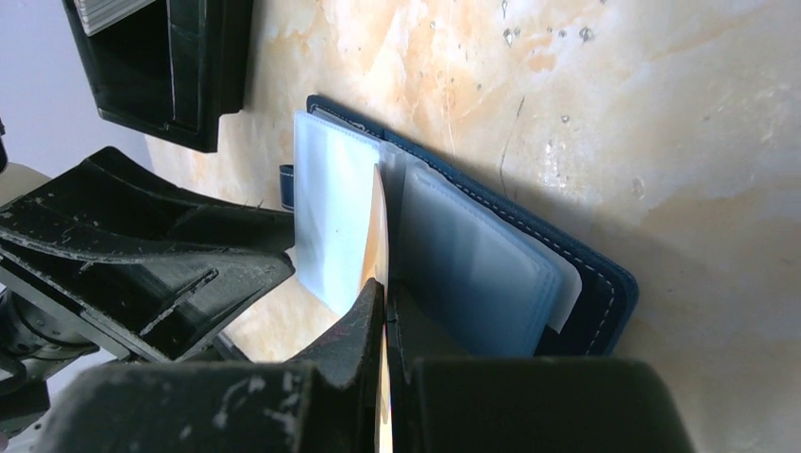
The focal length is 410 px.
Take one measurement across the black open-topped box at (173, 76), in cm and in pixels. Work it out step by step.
Physical size ≈ 10.2 cm
Edges: (86, 76), (246, 76)
Size in the image = 246 - 86 = 160 px
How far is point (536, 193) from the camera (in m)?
0.108
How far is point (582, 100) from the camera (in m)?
0.092
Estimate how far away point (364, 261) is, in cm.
17.0
